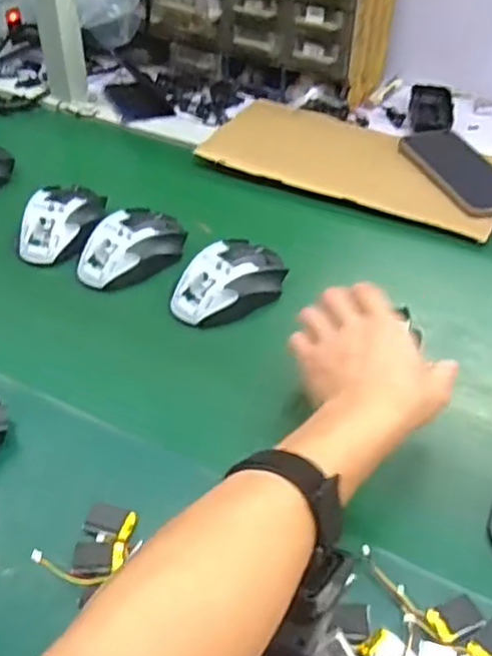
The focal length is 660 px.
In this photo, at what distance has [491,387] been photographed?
1.809 feet

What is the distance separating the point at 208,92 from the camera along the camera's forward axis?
0.90 metres

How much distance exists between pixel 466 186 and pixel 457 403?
31.4 centimetres

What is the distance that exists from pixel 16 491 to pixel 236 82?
2.171 feet

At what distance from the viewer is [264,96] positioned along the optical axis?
0.90 metres

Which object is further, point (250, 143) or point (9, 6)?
point (9, 6)

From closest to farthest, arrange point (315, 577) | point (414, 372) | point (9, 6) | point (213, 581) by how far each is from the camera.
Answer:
point (213, 581), point (315, 577), point (414, 372), point (9, 6)

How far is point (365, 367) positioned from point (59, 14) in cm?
64.3

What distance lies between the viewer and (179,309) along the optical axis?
23.53 inches

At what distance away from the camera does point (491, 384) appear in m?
0.56

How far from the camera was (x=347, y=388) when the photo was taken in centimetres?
40.9

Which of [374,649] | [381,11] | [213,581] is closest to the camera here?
[213,581]

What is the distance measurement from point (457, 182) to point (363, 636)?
532 mm

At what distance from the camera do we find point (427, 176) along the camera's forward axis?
75.3 cm

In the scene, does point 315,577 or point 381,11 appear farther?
point 381,11

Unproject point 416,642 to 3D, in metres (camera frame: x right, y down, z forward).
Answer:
(0.099, 0.182, 0.387)

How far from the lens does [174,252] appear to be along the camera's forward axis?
65.5 cm

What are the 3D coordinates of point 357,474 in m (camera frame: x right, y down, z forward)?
(0.059, 0.078, 0.353)

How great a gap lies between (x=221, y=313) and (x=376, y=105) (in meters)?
0.47

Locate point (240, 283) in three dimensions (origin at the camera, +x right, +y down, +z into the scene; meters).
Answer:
(-0.005, -0.040, 0.596)

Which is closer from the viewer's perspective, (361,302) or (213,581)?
(213,581)

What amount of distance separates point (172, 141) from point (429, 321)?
40.6cm

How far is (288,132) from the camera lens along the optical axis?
0.79m
